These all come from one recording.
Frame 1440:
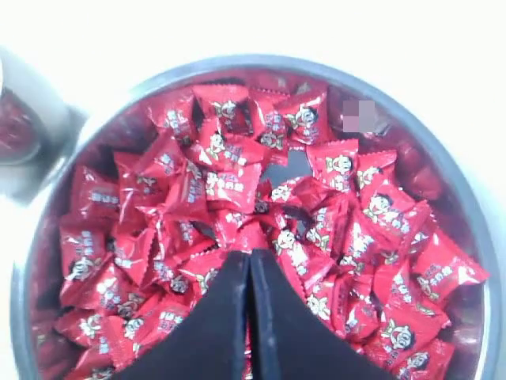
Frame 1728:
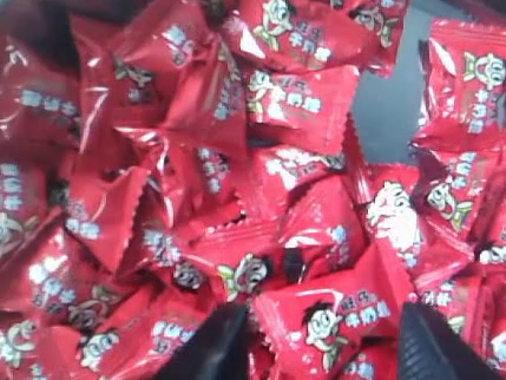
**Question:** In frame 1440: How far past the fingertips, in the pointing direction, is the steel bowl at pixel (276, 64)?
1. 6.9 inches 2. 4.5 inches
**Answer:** 2. 4.5 inches

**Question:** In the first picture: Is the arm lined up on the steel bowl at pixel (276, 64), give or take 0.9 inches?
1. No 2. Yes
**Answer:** 1. No

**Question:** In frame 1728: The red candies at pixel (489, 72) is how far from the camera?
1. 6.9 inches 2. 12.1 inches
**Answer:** 1. 6.9 inches

